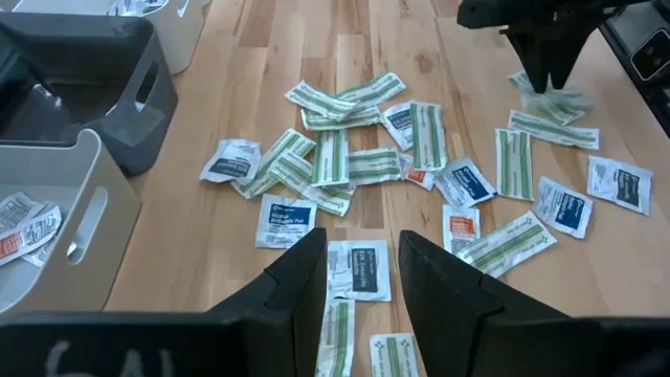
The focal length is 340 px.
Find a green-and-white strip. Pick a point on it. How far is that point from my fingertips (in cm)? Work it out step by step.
Where the fingertips would meet: at (368, 250), depth ~ 11.0 cm
Green-and-white strip: at (513, 140), depth ~ 35.6 cm
Forward = object depth - fingertip depth = 35.6 - 11.0 = 24.6 cm
Right of the fingertips ~ 17.6 cm
Down from the fingertips ~ -7.2 cm
Straight-line distance = sqrt(forward**2 + right**2 + down**2) = sqrt(24.6**2 + 17.6**2 + (-7.2)**2) = 31.1 cm
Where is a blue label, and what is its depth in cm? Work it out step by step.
Position in the image: (287, 215)
Edges: (270, 213), (309, 217)
Apparent size = sqrt((309 - 270)**2 + (217 - 213)**2) = 39 px
True size ~ 3.5 cm
Depth = focal length * true size / apparent size = 340 * 3.5 / 39 = 30.5 cm
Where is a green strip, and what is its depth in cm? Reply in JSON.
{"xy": [519, 240], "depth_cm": 29.8}
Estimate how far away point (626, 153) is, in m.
0.350
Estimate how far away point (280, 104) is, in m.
0.378
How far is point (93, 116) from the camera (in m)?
0.360
